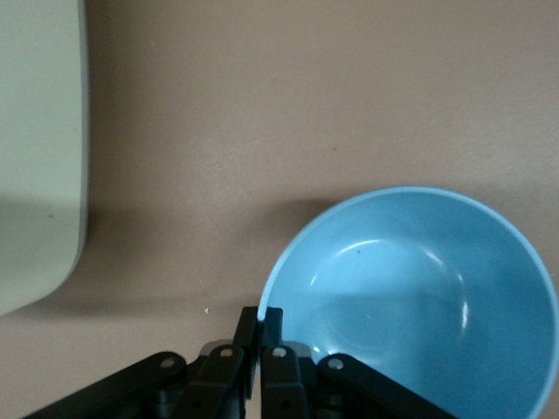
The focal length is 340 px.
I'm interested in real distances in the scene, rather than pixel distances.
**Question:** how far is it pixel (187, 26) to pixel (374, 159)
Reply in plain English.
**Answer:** From pixel (187, 26) to pixel (374, 159) it is 0.134m.

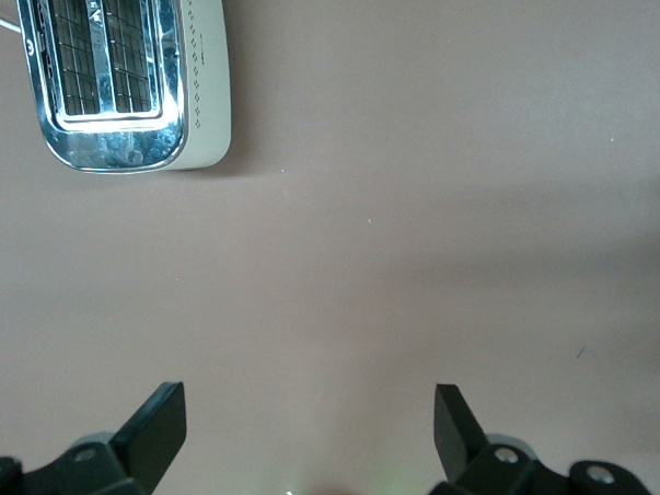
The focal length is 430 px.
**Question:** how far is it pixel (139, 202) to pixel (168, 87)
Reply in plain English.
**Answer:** From pixel (139, 202) to pixel (168, 87) it is 0.251m.

